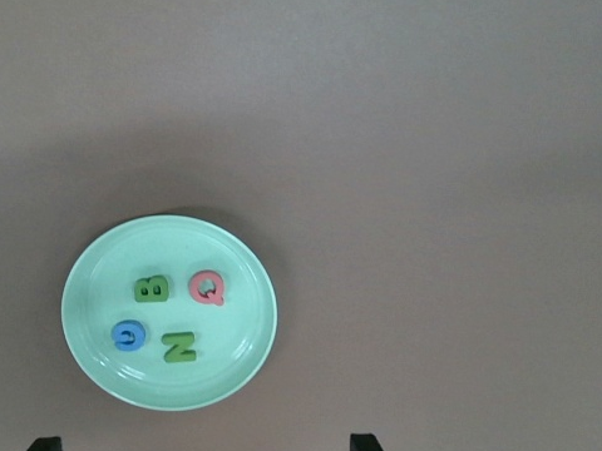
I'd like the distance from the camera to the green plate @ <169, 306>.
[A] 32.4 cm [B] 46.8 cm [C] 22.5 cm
[B] 46.8 cm
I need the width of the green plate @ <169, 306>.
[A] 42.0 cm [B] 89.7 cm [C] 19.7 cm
[C] 19.7 cm
